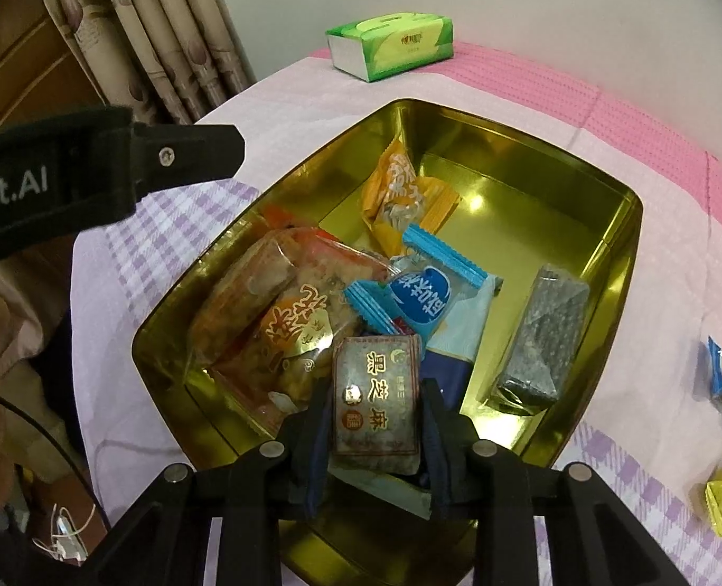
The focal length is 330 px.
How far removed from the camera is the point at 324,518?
129 mm

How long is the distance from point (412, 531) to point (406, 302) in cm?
10.6

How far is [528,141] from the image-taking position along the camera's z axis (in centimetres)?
16.6

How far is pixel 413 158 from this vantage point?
0.233 m

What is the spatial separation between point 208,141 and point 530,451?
16.8cm

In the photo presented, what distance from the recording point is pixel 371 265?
0.160 meters

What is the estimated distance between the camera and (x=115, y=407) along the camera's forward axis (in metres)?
0.176

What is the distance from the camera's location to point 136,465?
15.3cm

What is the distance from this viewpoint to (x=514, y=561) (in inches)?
1.53

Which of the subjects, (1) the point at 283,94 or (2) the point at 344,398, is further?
(1) the point at 283,94

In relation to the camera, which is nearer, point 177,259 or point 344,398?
point 344,398

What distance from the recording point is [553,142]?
229 mm

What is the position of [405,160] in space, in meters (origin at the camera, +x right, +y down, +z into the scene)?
(0.026, -0.081, 0.187)

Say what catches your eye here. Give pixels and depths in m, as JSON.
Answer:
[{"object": "brown sesame-snack packet", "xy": [377, 403], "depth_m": 0.105}]

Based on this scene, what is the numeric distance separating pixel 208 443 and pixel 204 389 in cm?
4.1

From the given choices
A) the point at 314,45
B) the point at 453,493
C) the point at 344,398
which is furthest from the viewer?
the point at 314,45

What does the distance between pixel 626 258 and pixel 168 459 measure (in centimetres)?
27.5

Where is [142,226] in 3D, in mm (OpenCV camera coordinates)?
(-224, -69, 275)
